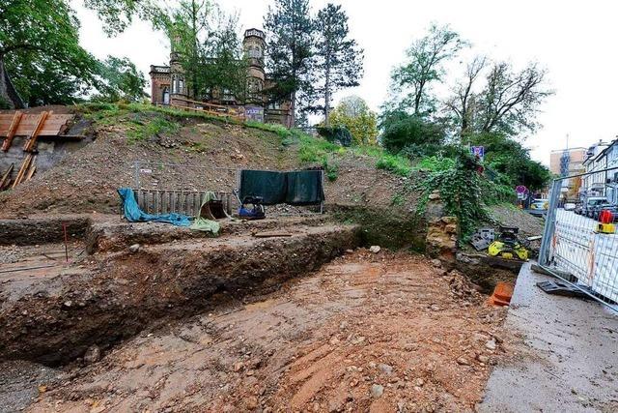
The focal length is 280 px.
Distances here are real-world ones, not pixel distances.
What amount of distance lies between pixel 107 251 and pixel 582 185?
7.59 m

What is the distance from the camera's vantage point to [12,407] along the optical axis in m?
2.93

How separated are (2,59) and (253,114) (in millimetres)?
11715

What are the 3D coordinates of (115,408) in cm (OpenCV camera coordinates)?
(-201, 210, 286)

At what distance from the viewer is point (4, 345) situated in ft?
11.2

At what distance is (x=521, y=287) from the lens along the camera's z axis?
3793mm

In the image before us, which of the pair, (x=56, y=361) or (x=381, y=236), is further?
(x=381, y=236)

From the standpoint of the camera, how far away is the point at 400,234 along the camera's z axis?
759 cm

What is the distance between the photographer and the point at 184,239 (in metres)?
5.70

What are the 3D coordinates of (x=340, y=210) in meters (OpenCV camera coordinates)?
(1.01, 0.12, 8.84)

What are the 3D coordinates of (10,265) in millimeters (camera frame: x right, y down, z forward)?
(-5116, 1008, 4715)

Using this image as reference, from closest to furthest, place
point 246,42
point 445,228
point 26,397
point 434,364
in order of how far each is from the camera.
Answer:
point 434,364
point 26,397
point 445,228
point 246,42

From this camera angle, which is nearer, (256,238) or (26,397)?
(26,397)

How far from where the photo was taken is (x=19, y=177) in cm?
905

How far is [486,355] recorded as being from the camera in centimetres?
233

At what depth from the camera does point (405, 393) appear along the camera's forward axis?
204 cm

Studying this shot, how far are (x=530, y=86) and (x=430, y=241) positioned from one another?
55.8ft

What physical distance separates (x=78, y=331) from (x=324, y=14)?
24329 millimetres

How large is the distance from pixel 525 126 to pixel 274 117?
19.2 metres

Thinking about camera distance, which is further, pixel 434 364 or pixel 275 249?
pixel 275 249

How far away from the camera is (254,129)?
588 inches

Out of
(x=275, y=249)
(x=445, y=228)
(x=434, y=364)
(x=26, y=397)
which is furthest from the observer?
(x=445, y=228)

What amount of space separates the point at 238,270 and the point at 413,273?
3.70 metres
